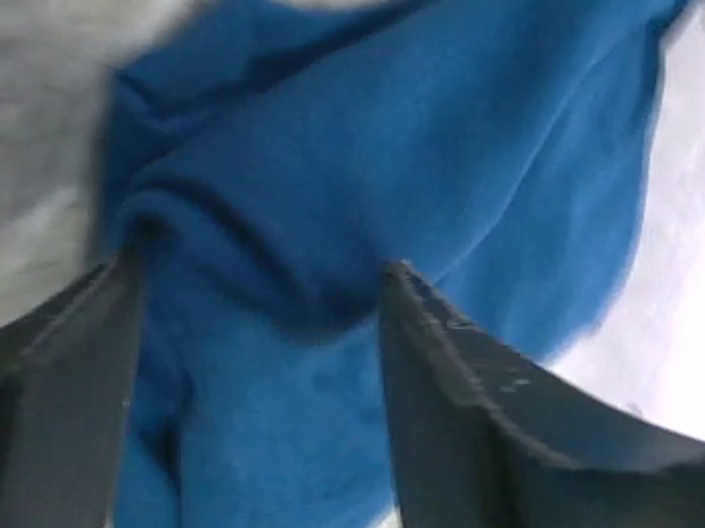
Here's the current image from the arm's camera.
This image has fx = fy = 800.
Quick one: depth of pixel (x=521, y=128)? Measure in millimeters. around 209 mm
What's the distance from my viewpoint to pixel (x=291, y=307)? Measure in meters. around 0.18 m
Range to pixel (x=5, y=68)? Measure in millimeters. around 139 mm
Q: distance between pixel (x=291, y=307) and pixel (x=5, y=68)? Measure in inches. around 3 in
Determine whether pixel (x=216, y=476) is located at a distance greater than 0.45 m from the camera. no
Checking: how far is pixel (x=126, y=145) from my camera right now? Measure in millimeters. around 167 mm
